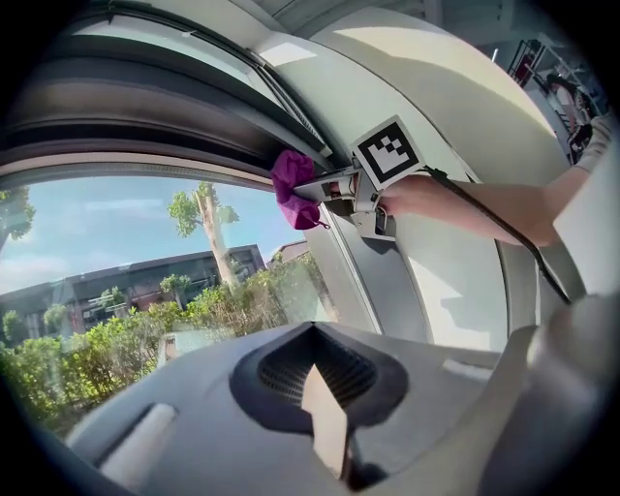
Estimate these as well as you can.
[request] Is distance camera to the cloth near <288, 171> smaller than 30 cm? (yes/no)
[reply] Yes
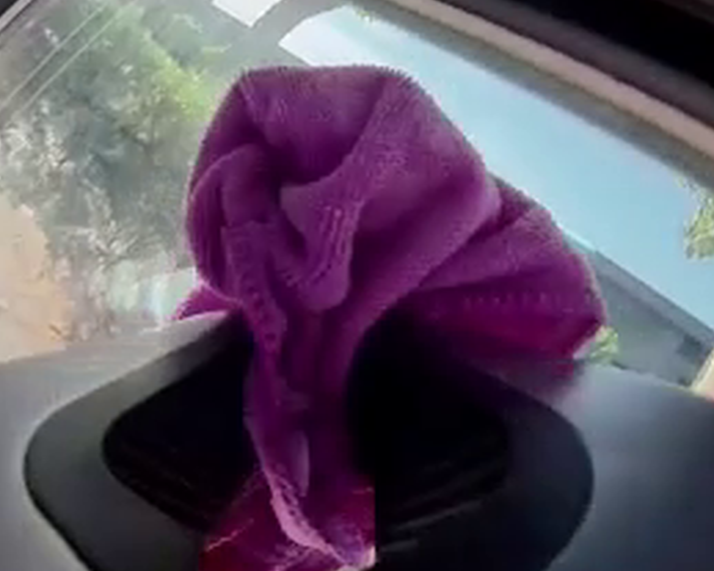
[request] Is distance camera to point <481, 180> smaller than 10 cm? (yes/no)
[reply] Yes
